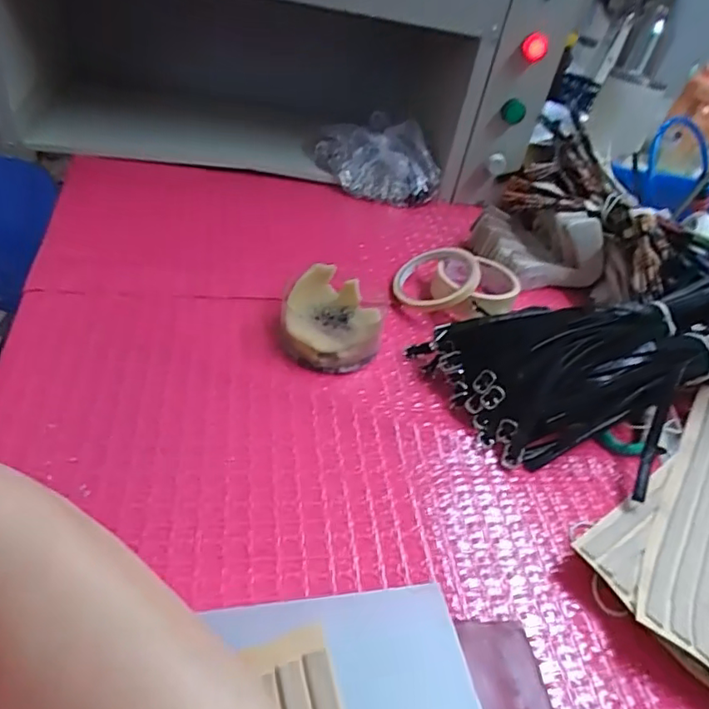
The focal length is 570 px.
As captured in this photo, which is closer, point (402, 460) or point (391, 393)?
point (402, 460)

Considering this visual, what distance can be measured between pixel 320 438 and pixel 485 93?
0.529m

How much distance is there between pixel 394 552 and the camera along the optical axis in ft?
1.273

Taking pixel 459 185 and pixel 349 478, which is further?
pixel 459 185

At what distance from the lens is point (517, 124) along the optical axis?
74.6cm

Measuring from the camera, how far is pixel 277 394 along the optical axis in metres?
0.480

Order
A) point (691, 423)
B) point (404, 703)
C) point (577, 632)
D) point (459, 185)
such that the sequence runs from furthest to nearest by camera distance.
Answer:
point (459, 185) > point (691, 423) > point (577, 632) > point (404, 703)

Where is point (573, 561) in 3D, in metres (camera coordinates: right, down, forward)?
(0.154, 0.145, 0.403)

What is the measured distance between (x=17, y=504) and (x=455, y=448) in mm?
331

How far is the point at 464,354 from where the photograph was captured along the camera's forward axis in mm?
501

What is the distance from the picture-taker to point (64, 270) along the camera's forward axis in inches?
21.02

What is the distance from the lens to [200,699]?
189 millimetres

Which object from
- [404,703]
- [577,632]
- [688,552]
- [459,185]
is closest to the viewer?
[404,703]

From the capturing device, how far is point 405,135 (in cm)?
81.0

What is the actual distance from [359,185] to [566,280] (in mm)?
305

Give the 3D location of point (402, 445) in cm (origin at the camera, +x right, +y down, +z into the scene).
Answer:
(3.8, 7.3, 45.8)

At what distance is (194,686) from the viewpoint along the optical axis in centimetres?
19.1

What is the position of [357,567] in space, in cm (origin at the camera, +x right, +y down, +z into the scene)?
(0.2, 13.9, 37.4)

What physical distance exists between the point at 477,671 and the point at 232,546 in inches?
6.40

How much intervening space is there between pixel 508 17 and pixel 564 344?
0.437 metres

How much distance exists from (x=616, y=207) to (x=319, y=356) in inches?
15.26

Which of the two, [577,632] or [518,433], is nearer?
[577,632]

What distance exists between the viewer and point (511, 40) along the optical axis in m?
0.701
